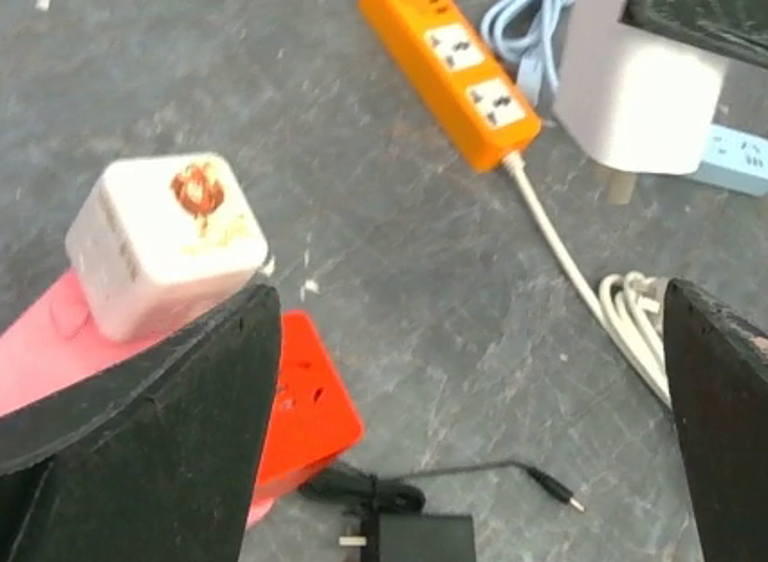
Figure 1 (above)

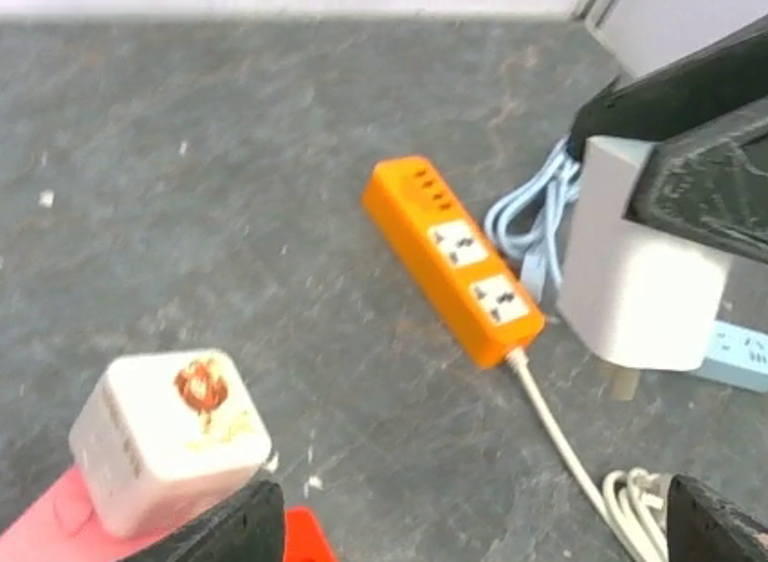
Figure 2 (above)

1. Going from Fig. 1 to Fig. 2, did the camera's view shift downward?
no
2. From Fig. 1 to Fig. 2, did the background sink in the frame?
yes
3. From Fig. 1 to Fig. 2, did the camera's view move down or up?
up
